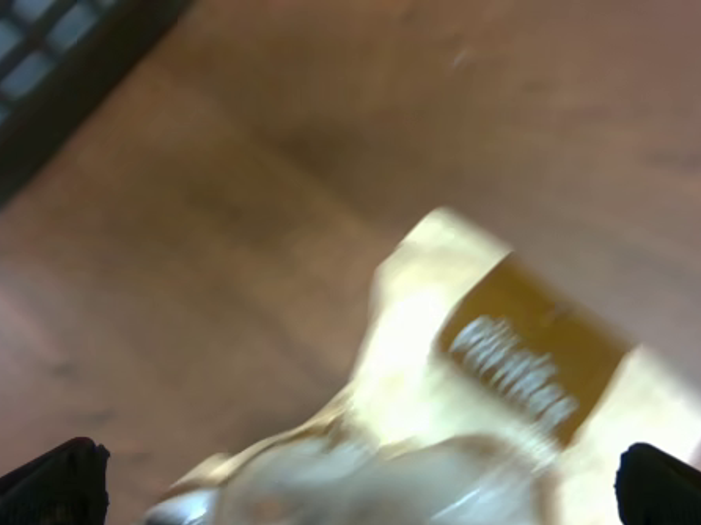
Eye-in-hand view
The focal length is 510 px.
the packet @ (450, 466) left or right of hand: Right.
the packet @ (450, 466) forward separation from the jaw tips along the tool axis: 8cm.
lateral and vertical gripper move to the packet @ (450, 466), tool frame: 3cm right, then 8cm down.
